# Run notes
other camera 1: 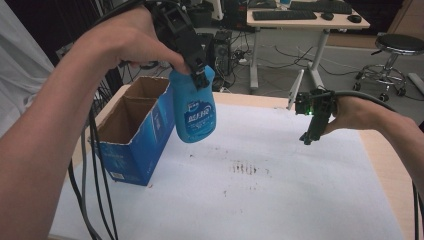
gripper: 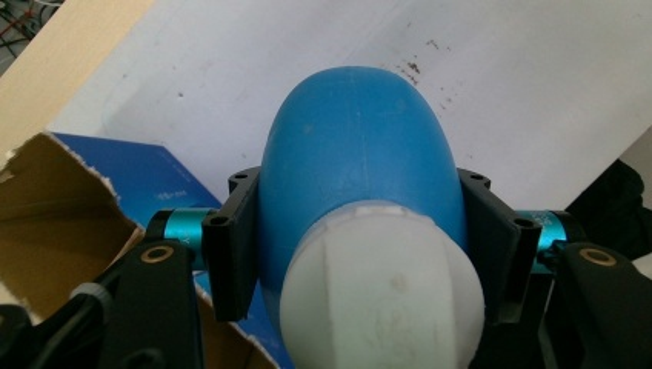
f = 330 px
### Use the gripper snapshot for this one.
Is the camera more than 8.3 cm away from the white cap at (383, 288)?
no

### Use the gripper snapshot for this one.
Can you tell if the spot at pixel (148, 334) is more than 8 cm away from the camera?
no

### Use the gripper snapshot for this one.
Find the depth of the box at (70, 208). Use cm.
33.0 cm

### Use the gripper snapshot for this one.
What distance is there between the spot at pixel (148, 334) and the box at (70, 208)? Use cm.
36.0 cm

